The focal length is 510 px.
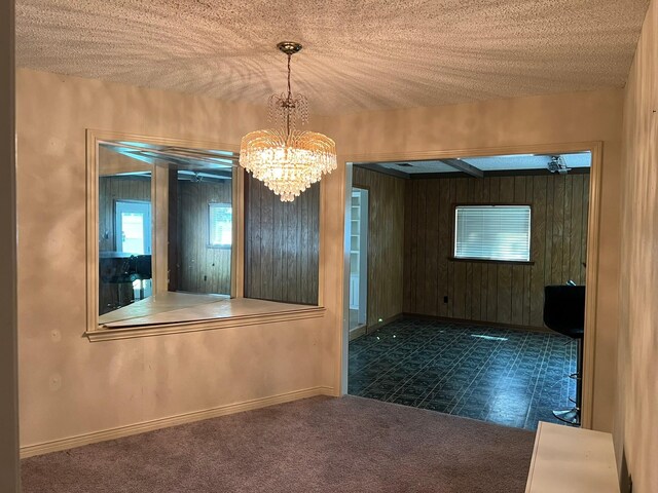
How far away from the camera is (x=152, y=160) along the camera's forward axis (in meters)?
3.92

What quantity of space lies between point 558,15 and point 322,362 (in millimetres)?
3221

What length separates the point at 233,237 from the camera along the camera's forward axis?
458 cm

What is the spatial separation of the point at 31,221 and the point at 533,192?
6.84 metres

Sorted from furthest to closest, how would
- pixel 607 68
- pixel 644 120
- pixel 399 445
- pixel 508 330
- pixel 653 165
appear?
pixel 508 330
pixel 399 445
pixel 607 68
pixel 644 120
pixel 653 165

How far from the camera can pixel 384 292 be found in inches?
313

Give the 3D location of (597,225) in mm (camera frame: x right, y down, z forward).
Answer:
(1807, -142, 3438)

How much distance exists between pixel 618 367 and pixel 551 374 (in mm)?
2812

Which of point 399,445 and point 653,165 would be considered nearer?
point 653,165

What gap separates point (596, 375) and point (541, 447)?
4.50ft

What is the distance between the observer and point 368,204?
7.30m

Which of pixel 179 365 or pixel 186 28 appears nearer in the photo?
pixel 186 28

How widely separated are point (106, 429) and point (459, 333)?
5278mm

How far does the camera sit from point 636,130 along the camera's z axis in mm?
2307

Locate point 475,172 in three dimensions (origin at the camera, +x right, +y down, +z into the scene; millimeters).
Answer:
(2195, -1117, 7660)

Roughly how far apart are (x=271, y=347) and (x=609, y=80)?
3.09 metres

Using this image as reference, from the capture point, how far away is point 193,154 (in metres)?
3.99

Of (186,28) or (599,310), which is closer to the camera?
(186,28)

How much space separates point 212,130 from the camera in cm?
391

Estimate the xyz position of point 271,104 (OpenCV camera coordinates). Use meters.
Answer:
(-0.45, -1.11, 4.00)

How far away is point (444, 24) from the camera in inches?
92.7

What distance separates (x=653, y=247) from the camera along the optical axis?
65.1 inches

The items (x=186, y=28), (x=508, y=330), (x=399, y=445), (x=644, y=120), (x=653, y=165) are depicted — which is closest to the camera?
(x=653, y=165)
